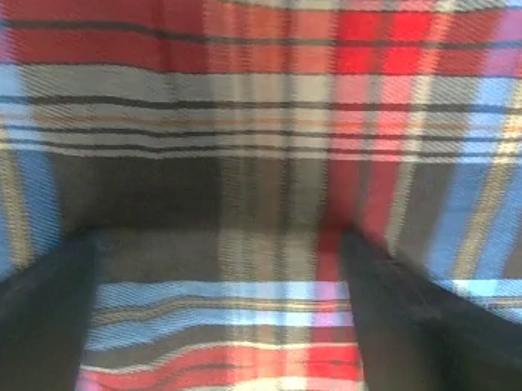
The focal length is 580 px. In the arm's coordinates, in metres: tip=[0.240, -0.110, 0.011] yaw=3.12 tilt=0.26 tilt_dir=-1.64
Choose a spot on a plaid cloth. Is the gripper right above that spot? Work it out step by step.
Plaid cloth: pixel (217, 37)
Where the gripper would land: (220, 238)
Offset right in the picture ≈ 0.002 m
Offset up in the picture ≈ 0.056 m
Picture right, in the arm's axes = (cos(yaw), sin(yaw)) = (cos(3.12), sin(3.12)) = (-1.000, 0.022)
Picture up, in the arm's axes = (-sin(yaw), cos(yaw)) = (-0.022, -1.000)
Move = offset right × picture right + offset up × picture up = 0.002 × (-1.000, 0.022) + 0.056 × (-0.022, -1.000) = (-0.003, -0.056) m
New position = tip + move = (0.240, -0.110) + (-0.003, -0.056) = (0.237, -0.166) m
Length of the move = √((-0.003)² + (-0.056)²) = 0.056 m
Lined up (within 0.02 m)? 0.056 ≥ 0.02, so no
